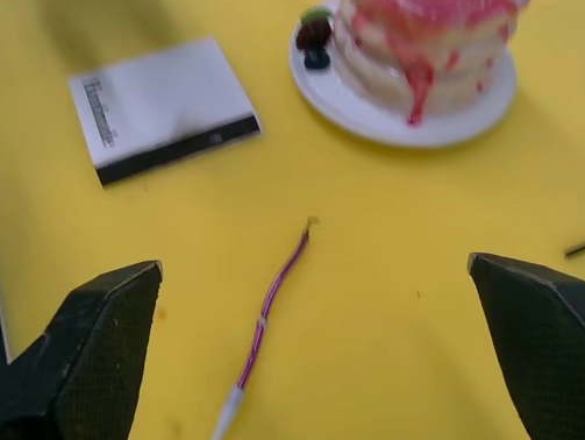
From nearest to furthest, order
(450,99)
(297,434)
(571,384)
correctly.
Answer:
1. (571,384)
2. (297,434)
3. (450,99)

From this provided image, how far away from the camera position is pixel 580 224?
0.709ft

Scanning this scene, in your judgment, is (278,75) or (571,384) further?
(278,75)

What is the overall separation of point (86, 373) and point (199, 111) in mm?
186

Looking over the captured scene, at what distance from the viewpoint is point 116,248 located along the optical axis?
0.641 ft

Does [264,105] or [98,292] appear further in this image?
[264,105]

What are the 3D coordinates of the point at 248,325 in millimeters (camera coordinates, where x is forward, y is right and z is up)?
(181, -18, -42)

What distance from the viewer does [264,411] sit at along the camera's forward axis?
166mm

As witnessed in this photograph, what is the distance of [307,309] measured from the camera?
0.186 m

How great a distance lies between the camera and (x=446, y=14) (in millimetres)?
185

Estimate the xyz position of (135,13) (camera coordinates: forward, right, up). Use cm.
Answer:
(27.7, -9.7, 12.7)

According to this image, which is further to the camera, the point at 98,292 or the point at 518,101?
the point at 518,101

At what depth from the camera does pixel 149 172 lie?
21.5 cm

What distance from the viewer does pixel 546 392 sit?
76mm

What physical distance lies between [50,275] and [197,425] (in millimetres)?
88

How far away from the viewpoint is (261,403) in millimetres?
167

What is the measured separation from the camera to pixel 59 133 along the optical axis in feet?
0.739

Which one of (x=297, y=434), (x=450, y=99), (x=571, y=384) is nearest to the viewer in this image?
(x=571, y=384)

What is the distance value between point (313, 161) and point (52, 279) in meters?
0.129

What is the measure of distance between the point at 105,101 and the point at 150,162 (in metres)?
0.048

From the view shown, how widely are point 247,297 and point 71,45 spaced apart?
18.6cm

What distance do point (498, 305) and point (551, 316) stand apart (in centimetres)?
1.7

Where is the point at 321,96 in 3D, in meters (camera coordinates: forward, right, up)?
(0.233, 0.014, 0.063)
